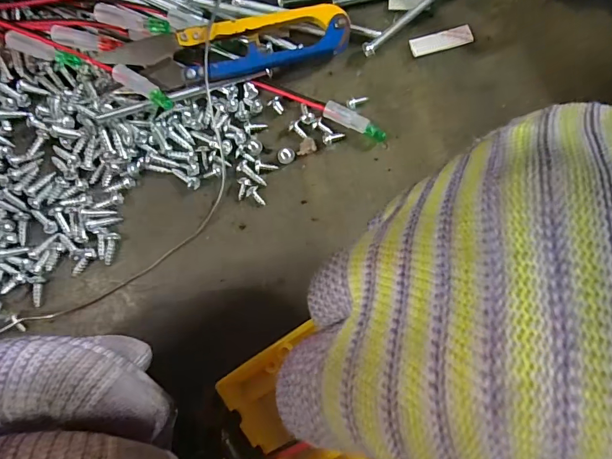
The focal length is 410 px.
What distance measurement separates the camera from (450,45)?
16.5cm

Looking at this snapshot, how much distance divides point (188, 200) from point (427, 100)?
0.108 metres

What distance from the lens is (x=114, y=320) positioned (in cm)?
17.7

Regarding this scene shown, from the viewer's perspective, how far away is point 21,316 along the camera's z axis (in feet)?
0.586

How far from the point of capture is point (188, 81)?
16.5 cm

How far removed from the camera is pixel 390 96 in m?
0.169

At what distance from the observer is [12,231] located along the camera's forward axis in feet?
0.583

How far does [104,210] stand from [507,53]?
0.590 ft

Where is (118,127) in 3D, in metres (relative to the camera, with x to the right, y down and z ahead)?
(-0.077, -0.042, 0.170)

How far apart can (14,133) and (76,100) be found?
1.29 inches

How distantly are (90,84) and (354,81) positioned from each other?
0.109m

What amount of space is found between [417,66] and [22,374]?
0.548 ft

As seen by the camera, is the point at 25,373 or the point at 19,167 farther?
the point at 19,167

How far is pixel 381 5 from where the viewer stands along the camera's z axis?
0.169 m

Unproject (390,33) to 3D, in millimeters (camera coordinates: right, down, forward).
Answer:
(34, -79, 165)

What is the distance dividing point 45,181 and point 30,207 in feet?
0.041

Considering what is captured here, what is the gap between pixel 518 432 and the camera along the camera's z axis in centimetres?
10.6

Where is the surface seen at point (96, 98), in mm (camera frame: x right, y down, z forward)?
(-86, -54, 171)

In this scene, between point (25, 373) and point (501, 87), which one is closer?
point (25, 373)

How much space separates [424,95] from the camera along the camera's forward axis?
167 millimetres

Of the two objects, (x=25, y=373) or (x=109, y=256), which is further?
(x=109, y=256)
